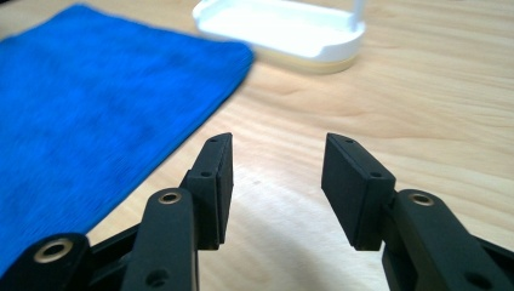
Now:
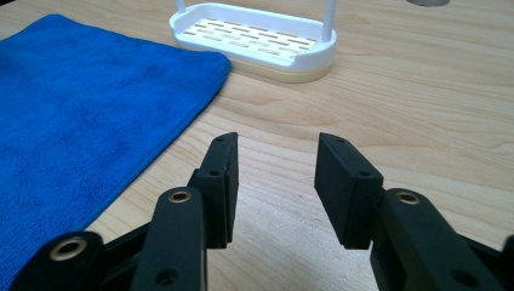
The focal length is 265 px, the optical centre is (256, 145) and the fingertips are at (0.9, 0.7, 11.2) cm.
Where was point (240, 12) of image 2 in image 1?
[264, 2]
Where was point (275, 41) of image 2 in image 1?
[300, 32]
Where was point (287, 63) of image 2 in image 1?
[312, 54]
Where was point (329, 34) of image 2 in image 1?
[355, 25]
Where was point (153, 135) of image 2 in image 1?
[178, 121]
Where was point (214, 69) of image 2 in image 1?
[237, 59]
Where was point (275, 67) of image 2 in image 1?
[300, 58]
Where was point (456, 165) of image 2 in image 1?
[488, 159]
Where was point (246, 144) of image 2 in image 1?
[270, 134]
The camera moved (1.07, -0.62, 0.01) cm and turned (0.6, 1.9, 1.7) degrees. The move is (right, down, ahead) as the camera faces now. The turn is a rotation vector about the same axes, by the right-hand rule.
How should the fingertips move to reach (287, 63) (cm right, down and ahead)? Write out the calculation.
Match in image 1: (312, 54)
Lens distortion: small
Corrected for the turn = (312, 54) rotated by (-0.6, -1.9, -1.7) degrees = (300, 56)
Disparity in x = 300 - 287 = 13 px
Pixels from centre = 300 - 256 = 44 px
Depth = (focal length * move right - pixels from centre * move ahead) / disparity = (265 * 1.07 - 44 * 0.01) / 13 = (283.55 - 0.44) / 13 = 283.11 / 13 = 21.8 cm
Right of the camera = (x - centre x) * depth / focal length = (287 - 256) * 21.8 / 265 = 2.6 cm
Down from the camera = (y - centre y) * depth / focal length = (63 - 145) * 21.8 / 265 = -6.7 cm
From the fingertips = (right, down, depth) - fingertips = (2.6, -6.7, 21.8) - (0.9, 0.7, 11.2) = (1.7, -7.4, 10.6) cm
Between the fingers? no
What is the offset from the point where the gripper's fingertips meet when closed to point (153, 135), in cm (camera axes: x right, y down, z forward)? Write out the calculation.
Match in image 1: (178, 121)
Lens distortion: small
Corrected for the turn = (178, 121) rotated by (-0.6, -1.9, -1.7) degrees = (168, 126)
Disparity in x = 168 - 153 = 15 px
Pixels from centre = 168 - 256 = -88 px
Depth = (focal length * move right - pixels from centre * move ahead) / disparity = (265 * 1.07 - (-88) * 0.01) / 15 = (283.55 - (-0.88)) / 15 = 284.43 / 15 = 19.0 cm
Right of the camera = (x - centre x) * depth / focal length = (153 - 256) * 19.0 / 265 = -7.4 cm
Down from the camera = (y - centre y) * depth / focal length = (135 - 145) * 19.0 / 265 = -0.7 cm
From the fingertips = (right, down, depth) - fingertips = (-7.4, -0.7, 19.0) - (0.9, 0.7, 11.2) = (-8.3, -1.4, 7.8) cm
Between the fingers? no
